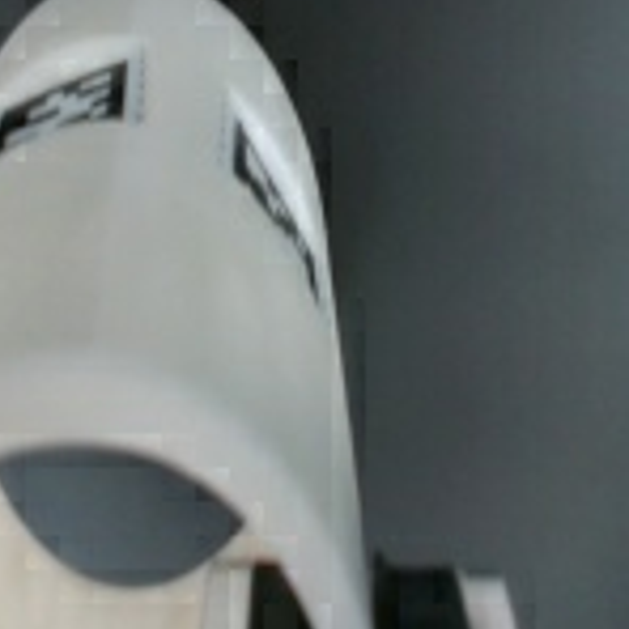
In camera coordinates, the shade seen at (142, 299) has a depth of 77 millimeters.
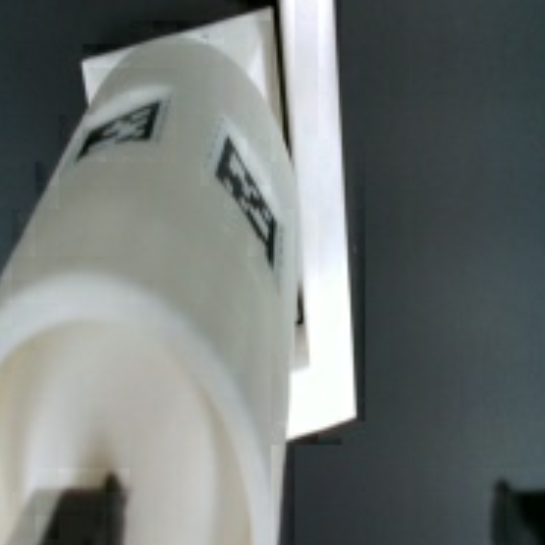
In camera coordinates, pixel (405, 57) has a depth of 220 millimeters.
